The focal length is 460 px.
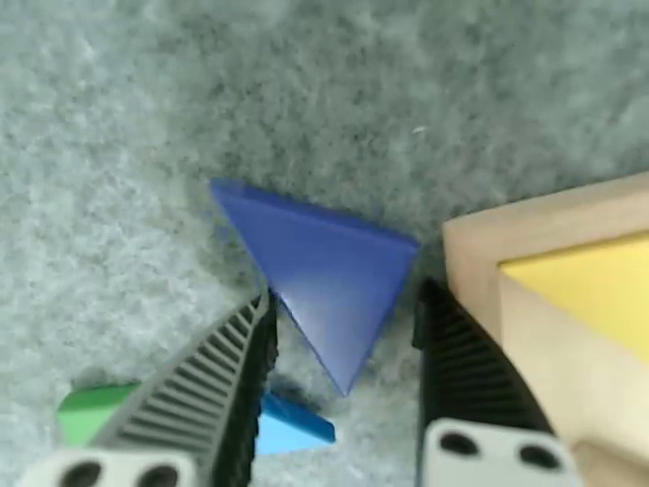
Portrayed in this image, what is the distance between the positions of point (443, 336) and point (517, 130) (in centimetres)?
4.8

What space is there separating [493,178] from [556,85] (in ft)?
0.074

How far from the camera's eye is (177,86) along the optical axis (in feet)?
0.314

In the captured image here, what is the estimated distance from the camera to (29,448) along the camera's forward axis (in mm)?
138

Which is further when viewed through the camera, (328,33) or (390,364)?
(390,364)

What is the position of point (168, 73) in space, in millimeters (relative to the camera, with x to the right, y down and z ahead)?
(-30, -34, 94)

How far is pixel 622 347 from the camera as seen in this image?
12.3 centimetres

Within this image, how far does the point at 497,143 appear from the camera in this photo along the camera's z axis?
4.03 inches

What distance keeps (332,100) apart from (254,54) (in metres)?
0.018

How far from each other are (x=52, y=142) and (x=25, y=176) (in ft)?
0.035

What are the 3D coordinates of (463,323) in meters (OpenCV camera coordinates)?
(0.033, 0.019, 0.102)

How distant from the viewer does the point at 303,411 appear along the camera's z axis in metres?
0.131

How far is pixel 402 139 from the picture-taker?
0.101 meters

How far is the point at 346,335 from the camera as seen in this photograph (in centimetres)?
11.5

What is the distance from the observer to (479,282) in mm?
109

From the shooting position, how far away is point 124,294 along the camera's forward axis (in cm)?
11.7

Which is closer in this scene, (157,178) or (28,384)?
(157,178)

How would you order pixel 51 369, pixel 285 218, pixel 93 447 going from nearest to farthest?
pixel 93 447, pixel 285 218, pixel 51 369

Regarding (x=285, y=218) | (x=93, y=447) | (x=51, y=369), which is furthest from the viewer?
(x=51, y=369)

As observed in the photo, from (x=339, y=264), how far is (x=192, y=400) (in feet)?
0.139

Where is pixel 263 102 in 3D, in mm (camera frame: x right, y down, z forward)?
(-11, -29, 97)

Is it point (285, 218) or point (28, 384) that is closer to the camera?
point (285, 218)

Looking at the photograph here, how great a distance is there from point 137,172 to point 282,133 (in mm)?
34
